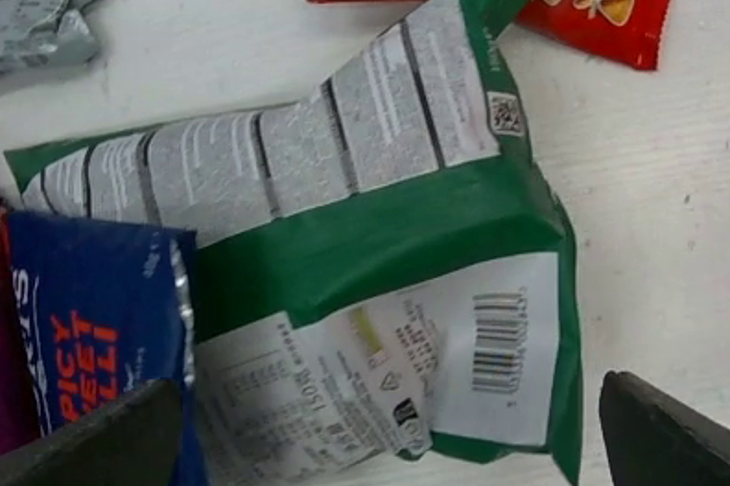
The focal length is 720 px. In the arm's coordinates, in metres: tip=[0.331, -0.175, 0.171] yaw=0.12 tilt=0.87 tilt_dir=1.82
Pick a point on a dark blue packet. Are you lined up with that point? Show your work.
Dark blue packet: at (100, 288)
Where the gripper would land if it went straight down: (444, 342)
Error right in the picture ≈ -0.114 m
Error up in the picture ≈ 0.019 m
Picture right, in the arm's axes = (cos(yaw), sin(yaw)) = (cos(0.12), sin(0.12)) = (0.993, 0.120)
Picture up, in the arm's axes = (-sin(yaw), cos(yaw)) = (-0.120, 0.993)
Move = error right × picture right + error up × picture up = -0.114 × (0.993, 0.120) + 0.019 × (-0.120, 0.993) = (-0.115, 0.005) m
New position = tip + move = (0.331, -0.175) + (-0.115, 0.005) = (0.216, -0.170) m
Distance to move = √((-0.115)² + 0.005²) = 0.115 m
Lined up (within 0.02 m)? 0.115 ≥ 0.02, so no
